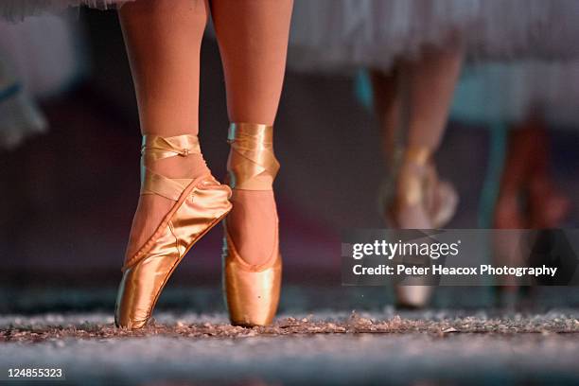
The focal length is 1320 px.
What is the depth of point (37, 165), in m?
2.503
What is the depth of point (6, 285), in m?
2.444
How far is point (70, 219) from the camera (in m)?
2.475
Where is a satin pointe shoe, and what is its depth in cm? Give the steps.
Pixel: (237, 272)
Endpoints: (249, 123), (251, 325)
Size in the image = √((251 - 249)² + (325 - 123)²) = 202 px
True size ≈ 26.0 cm
Depth = focal length · true size / size in the image = 1320 · 26.0 / 202 = 169.9 cm
